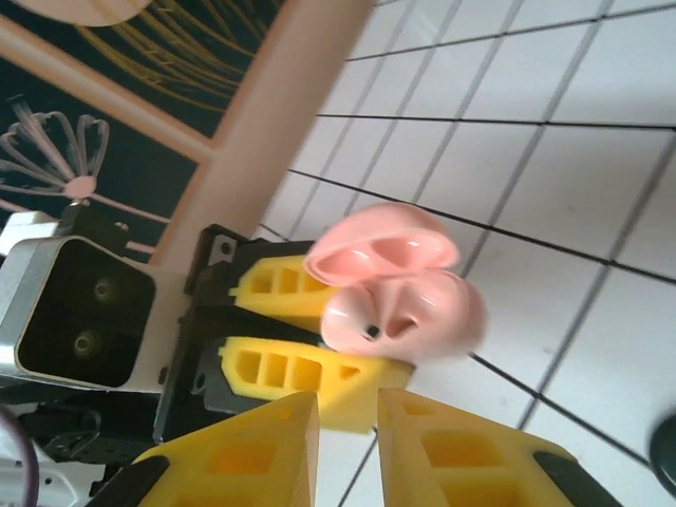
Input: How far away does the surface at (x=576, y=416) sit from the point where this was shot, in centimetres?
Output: 25.5
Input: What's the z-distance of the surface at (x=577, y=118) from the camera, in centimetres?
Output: 33.0
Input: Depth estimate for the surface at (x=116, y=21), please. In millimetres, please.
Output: 573
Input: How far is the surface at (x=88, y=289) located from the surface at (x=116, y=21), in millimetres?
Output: 595
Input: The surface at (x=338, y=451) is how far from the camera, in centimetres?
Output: 38.4
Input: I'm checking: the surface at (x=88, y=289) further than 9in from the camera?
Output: no
